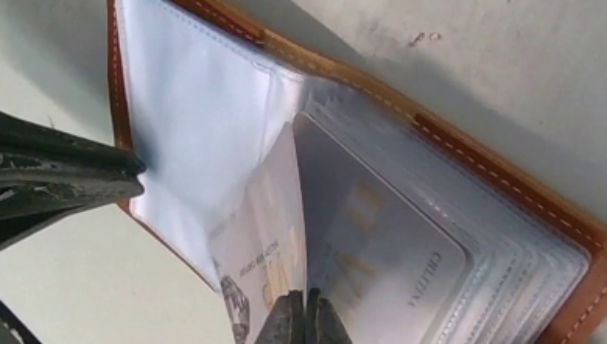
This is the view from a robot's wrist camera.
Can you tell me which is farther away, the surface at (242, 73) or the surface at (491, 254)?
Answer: The surface at (242, 73).
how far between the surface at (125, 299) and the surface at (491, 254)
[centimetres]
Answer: 20.1 cm.
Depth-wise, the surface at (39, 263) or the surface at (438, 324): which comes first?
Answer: The surface at (438, 324).
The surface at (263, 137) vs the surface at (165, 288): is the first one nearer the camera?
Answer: Yes.
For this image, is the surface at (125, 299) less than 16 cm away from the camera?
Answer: No.
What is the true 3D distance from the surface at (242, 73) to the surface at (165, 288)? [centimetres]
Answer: 12.3 cm.
